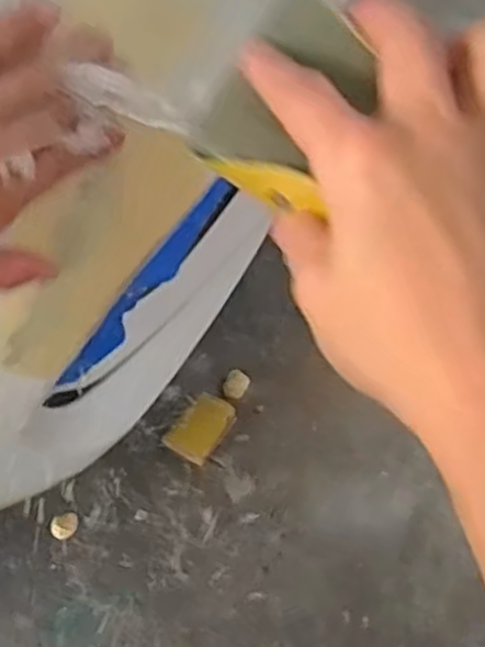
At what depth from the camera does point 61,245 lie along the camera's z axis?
0.398m

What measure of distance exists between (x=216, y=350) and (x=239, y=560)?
273mm

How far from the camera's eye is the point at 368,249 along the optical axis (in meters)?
0.241

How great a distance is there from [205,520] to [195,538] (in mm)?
24

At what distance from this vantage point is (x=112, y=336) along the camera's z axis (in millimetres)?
492

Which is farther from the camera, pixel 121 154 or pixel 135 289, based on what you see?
pixel 135 289

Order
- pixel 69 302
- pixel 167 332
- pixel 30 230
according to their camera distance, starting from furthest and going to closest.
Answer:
pixel 167 332 → pixel 69 302 → pixel 30 230

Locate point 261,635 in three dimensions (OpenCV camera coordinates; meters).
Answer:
(0.020, 0.319, 0.741)

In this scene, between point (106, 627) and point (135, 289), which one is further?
point (106, 627)

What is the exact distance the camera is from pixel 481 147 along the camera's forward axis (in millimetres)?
247

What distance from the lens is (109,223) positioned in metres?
0.418

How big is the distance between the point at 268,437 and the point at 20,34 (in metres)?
0.620

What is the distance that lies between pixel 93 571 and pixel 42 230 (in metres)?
0.496

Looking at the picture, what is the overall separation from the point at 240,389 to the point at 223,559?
8.21 inches

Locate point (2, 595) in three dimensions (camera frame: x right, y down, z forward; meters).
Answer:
(-0.256, 0.290, 0.756)

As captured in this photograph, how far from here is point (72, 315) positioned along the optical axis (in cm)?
43.2

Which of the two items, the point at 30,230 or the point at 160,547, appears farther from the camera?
the point at 160,547

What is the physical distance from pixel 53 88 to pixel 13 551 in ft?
1.919

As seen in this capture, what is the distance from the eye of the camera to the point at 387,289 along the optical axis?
0.238 meters

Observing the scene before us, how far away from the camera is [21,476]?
556mm

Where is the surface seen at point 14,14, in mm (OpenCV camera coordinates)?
(-97, -127, 333)

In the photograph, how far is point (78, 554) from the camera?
778mm

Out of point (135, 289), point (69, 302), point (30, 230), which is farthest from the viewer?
point (135, 289)
